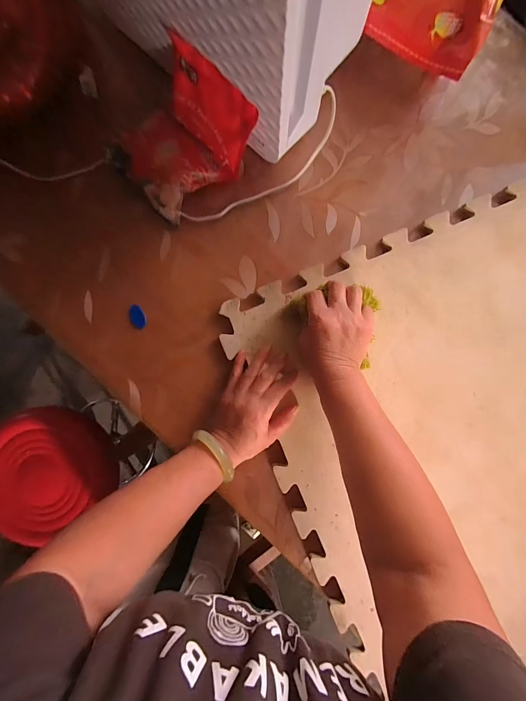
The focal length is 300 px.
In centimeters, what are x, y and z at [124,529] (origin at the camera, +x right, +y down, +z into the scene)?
(-12.6, 16.3, 27.5)

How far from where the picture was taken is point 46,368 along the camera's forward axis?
110.0 cm

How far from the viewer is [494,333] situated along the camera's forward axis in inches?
16.19

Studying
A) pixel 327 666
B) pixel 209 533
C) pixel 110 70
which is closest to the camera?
pixel 327 666

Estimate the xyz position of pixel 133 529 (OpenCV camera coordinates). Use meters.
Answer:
(-0.119, 0.164, 0.278)

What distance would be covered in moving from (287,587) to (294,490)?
0.729 m

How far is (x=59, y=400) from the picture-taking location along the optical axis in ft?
3.697

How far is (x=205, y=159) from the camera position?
41.1cm

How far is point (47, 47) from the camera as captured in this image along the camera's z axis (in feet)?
1.249

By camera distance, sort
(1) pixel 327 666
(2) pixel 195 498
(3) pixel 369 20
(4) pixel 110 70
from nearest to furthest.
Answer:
(1) pixel 327 666 → (2) pixel 195 498 → (3) pixel 369 20 → (4) pixel 110 70

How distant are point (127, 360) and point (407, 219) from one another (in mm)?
443

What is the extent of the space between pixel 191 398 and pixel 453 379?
35.7cm

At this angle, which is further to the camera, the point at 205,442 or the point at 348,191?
the point at 348,191

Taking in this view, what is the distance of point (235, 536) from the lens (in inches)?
24.20

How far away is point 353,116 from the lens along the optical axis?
17.31 inches

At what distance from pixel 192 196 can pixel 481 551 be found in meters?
0.606

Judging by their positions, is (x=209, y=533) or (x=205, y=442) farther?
(x=209, y=533)

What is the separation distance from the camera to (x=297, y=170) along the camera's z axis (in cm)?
43.3

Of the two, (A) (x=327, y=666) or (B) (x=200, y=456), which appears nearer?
(A) (x=327, y=666)

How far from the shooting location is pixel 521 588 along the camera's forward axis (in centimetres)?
39.1

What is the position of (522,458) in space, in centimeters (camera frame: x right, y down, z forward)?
(35.0, 14.6, 40.8)

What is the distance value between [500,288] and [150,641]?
20.89 inches

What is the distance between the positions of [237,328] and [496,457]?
39.1 centimetres
